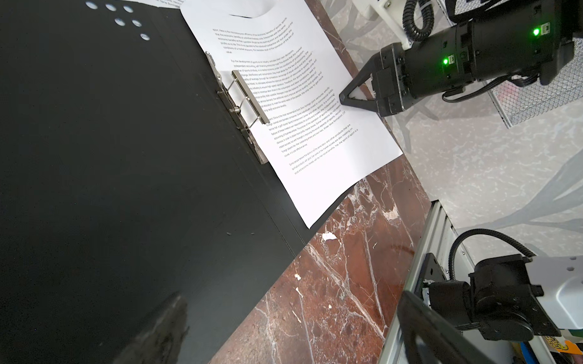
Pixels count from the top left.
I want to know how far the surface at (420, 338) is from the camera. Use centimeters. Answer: Its depth is about 7.8 cm.
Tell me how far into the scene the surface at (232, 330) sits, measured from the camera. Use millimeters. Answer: Roughly 178 mm.
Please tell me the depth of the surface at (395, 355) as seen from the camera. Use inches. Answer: 11.2 in.
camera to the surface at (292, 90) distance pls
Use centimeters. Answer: Close to 34.4 cm.
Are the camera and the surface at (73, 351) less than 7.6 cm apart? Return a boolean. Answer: False
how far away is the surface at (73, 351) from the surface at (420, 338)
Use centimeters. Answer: roughly 18.5 cm
